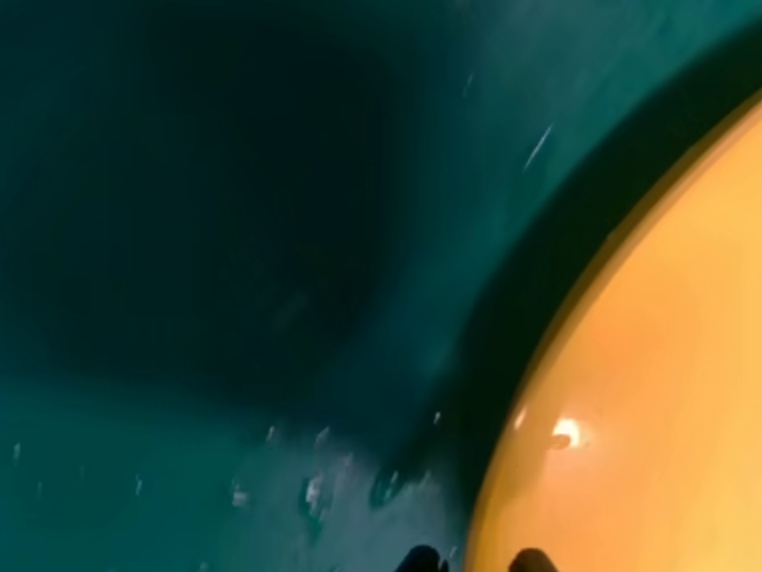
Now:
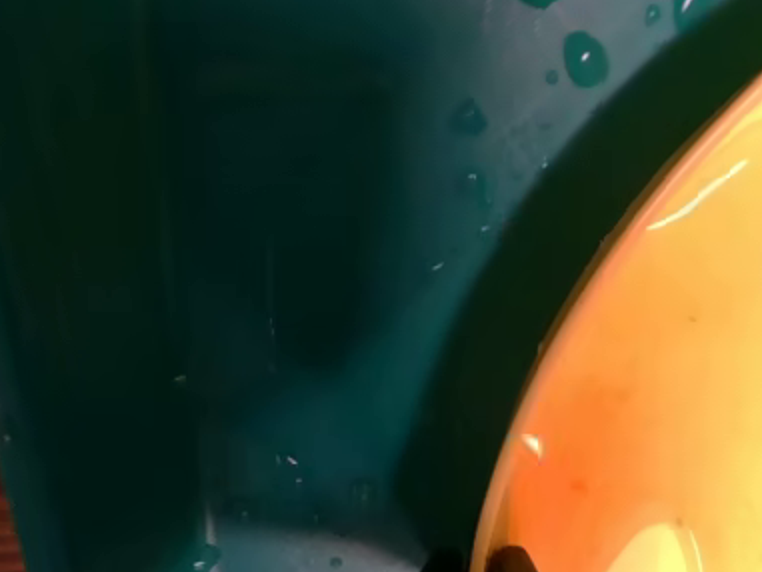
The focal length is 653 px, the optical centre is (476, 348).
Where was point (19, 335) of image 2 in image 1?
out of view
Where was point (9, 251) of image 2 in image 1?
out of view
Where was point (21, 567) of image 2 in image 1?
out of view
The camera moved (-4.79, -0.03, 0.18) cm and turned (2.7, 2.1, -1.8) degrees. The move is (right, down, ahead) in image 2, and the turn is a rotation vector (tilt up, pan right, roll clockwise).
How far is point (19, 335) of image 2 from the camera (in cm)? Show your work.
Same point in image 1: out of view, so can't triangulate
Depth ≈ 7.5 cm
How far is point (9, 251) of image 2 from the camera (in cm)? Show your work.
Same point in image 1: out of view, so can't triangulate
Depth ≈ 7.2 cm
